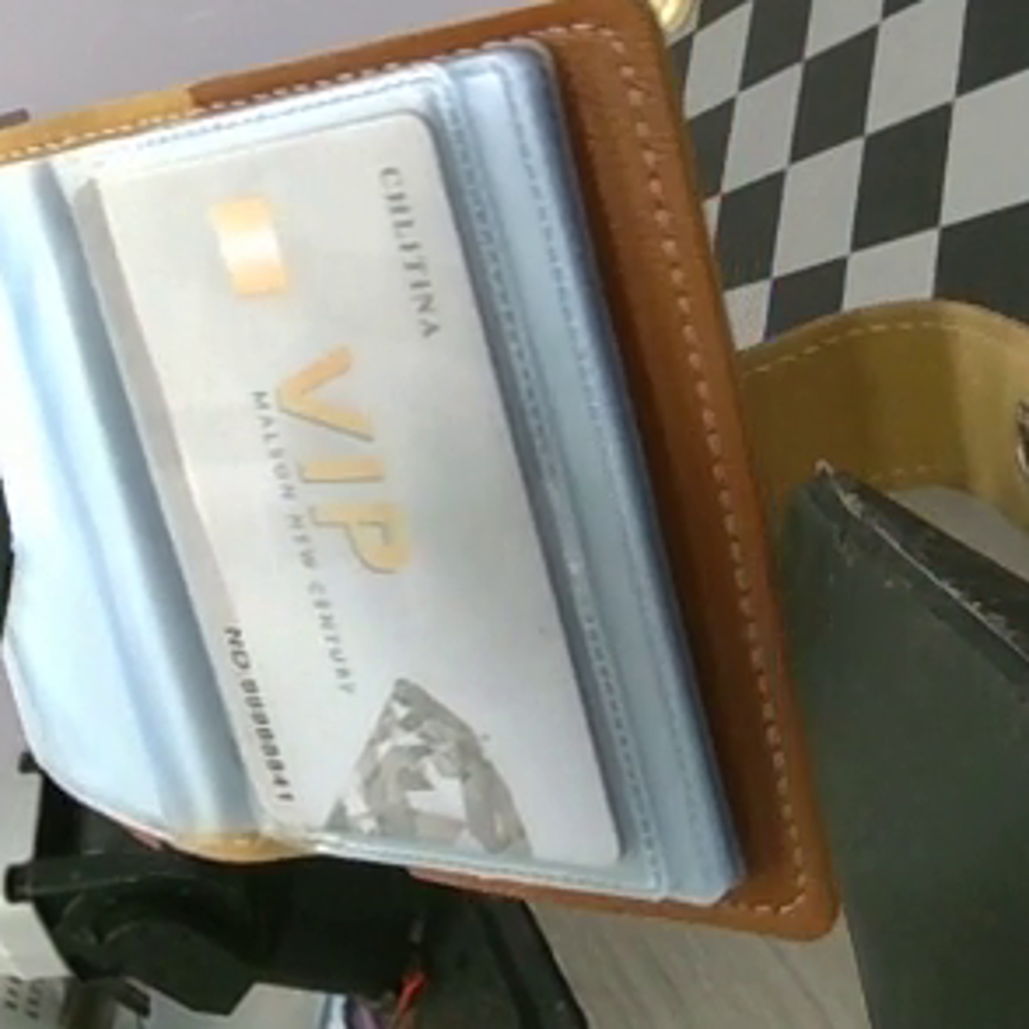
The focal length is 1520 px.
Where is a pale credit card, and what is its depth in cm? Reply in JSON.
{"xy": [295, 316], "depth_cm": 17.0}
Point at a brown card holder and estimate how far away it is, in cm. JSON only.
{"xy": [911, 393], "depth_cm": 15.1}
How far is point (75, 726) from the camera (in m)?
0.211
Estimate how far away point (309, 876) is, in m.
0.538
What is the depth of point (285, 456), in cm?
17.6
